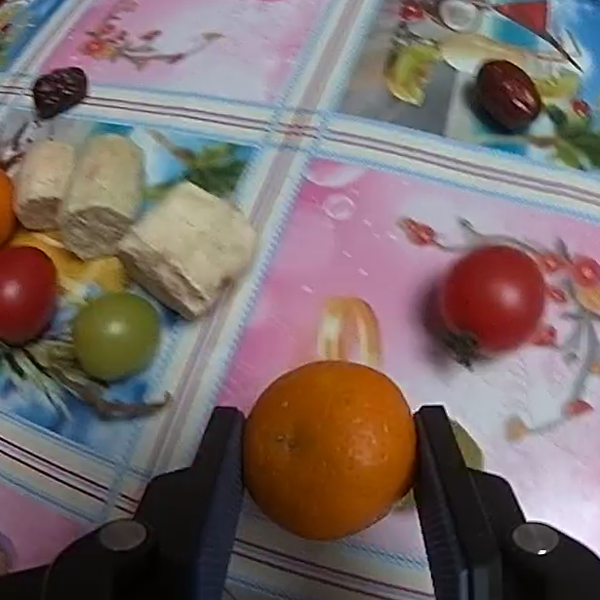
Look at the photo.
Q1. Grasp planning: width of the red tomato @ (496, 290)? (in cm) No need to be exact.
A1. Around 3 cm.

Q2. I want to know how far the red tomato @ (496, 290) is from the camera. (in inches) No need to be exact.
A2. Around 6 in.

